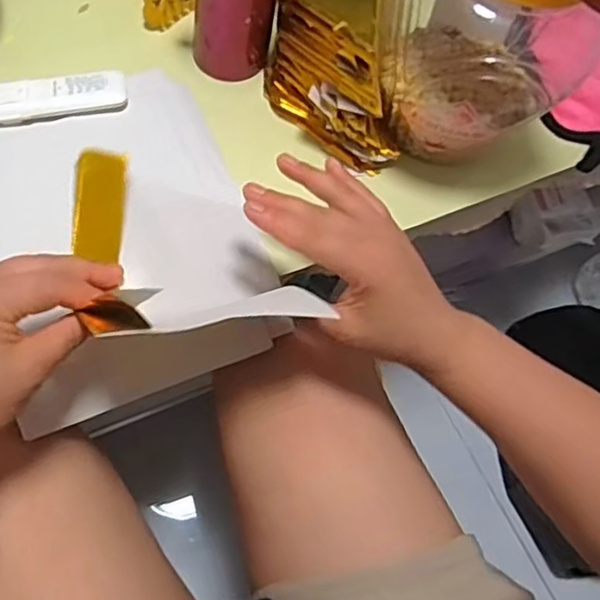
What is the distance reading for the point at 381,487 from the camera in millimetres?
493

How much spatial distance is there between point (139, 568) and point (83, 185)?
0.923 feet

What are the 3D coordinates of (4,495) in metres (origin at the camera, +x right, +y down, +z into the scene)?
(-0.198, 0.130, 0.408)

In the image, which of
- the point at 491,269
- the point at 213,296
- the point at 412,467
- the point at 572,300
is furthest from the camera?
the point at 572,300

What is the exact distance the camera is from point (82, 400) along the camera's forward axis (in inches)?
17.15

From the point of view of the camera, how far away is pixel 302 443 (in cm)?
49.1

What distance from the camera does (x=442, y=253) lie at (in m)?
1.019

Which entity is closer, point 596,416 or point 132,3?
point 596,416

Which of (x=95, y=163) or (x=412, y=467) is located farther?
(x=412, y=467)

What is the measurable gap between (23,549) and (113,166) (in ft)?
0.859

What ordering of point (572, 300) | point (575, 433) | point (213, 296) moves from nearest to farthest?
point (575, 433) → point (213, 296) → point (572, 300)

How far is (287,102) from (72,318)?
0.291 metres

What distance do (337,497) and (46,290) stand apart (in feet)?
0.872

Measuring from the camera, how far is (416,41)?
54.0 centimetres

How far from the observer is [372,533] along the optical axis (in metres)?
0.479

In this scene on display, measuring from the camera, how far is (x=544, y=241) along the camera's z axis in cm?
92.2

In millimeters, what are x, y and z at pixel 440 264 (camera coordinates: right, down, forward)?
(204, -58, 1023)

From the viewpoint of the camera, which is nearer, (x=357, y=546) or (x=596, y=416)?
(x=596, y=416)

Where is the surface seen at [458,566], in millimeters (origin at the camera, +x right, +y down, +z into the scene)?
(107, 189, 502)

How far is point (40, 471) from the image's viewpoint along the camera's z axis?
1.404 feet

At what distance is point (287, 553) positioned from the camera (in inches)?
19.18

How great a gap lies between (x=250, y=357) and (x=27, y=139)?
25.1 centimetres

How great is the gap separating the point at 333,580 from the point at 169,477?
1.559 feet
